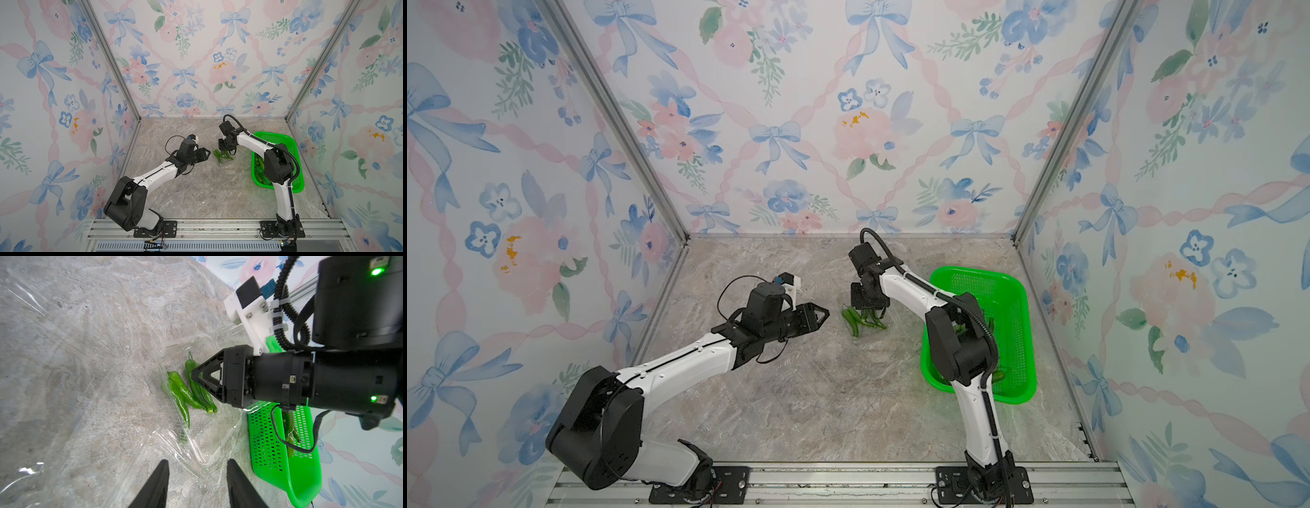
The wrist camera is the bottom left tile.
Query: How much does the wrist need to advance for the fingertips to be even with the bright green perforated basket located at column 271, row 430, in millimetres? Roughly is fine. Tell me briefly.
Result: 177 mm.
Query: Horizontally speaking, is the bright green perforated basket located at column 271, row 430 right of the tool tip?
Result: Yes.
